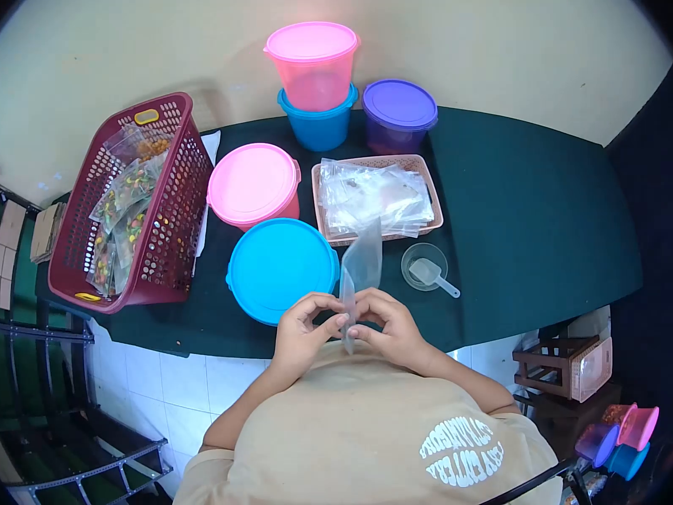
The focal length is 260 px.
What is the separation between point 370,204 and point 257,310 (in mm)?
387

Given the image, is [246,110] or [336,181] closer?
[336,181]

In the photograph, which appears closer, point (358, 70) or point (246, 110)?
point (358, 70)

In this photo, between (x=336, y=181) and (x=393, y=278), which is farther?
(x=393, y=278)

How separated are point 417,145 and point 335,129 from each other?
24.8 centimetres

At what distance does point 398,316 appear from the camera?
0.312 meters

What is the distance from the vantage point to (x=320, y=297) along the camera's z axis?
0.326 metres

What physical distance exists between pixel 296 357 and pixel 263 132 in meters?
0.921

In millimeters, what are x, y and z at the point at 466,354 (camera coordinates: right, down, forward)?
(781, 605, 1312)

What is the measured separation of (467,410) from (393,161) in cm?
65.6

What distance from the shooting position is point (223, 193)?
528 mm

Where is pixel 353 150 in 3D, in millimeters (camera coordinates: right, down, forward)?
(61, -367, 877)

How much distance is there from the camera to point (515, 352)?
4.136 ft

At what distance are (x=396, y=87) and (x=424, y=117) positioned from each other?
11.9 centimetres

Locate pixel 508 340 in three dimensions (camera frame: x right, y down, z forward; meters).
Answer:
(1.082, 0.542, 1.280)

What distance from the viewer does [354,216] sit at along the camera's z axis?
64.3 centimetres

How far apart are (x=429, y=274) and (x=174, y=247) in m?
0.658

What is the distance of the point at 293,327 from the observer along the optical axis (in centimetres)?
31.0

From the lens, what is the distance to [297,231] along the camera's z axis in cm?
49.8

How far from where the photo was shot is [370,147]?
2.419 feet

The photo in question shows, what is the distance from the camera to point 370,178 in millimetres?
699
